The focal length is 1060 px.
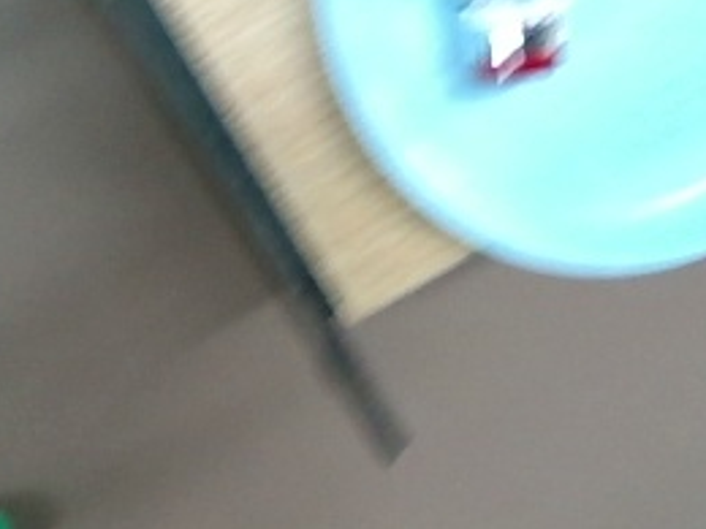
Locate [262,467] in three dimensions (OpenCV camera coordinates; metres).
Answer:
(-0.044, 0.100, 0.515)

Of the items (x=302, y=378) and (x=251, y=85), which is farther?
(x=302, y=378)

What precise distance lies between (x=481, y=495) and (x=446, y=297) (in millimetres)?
113

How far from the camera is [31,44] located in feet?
1.434

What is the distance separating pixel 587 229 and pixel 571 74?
0.046 metres

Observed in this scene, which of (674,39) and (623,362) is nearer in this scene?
(674,39)

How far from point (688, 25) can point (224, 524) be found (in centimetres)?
33.2

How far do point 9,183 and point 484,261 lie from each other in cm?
21.9

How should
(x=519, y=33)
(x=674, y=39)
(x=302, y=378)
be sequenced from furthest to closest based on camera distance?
(x=302, y=378), (x=674, y=39), (x=519, y=33)

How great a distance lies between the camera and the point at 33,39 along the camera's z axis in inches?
17.19

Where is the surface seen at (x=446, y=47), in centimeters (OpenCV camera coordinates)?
(2.7, -6.1, 29.9)

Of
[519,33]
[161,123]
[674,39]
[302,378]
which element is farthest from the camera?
[302,378]

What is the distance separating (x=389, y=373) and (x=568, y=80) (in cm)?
23.3

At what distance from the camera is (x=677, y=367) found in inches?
21.34

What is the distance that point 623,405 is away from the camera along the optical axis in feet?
1.782

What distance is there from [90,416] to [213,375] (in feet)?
0.195

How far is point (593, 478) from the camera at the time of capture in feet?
1.817

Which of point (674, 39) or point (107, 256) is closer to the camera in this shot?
point (674, 39)

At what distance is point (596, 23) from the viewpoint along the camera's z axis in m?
0.309

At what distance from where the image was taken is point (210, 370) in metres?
0.495

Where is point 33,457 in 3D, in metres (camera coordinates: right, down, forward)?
(-0.149, 0.090, 0.492)

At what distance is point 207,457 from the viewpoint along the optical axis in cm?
50.8

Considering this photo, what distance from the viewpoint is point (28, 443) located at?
48.9 cm
